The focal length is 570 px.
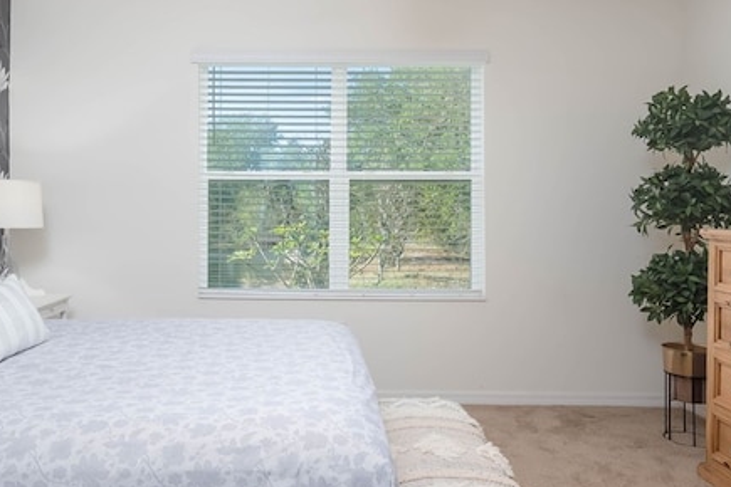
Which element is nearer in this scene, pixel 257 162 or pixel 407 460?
pixel 407 460

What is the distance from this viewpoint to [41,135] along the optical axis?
3645 millimetres

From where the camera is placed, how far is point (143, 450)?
134 cm

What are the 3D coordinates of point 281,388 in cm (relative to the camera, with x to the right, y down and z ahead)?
(-24, 42, 166)

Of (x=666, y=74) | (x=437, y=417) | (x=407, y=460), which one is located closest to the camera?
(x=407, y=460)

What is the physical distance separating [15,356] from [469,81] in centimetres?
297

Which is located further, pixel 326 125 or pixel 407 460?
pixel 326 125

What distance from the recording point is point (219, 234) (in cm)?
377

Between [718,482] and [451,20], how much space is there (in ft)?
9.48

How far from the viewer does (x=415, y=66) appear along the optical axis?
3700 mm

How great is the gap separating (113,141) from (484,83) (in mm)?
2433

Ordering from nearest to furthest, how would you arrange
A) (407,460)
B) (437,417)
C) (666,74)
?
(407,460) → (437,417) → (666,74)

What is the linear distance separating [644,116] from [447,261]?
156 cm

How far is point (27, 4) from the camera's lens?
3.59 metres

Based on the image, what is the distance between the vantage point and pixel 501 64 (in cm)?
367

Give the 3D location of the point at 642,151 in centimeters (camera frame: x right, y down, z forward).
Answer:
(178, -59, 370)

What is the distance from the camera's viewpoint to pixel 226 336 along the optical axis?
7.72ft

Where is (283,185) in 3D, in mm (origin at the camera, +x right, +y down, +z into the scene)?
(-546, -386, 3756)

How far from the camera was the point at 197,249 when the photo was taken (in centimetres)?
371

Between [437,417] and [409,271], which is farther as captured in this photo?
[409,271]

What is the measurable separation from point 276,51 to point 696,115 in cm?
244

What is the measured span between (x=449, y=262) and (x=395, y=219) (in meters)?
0.46

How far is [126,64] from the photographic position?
11.9 feet
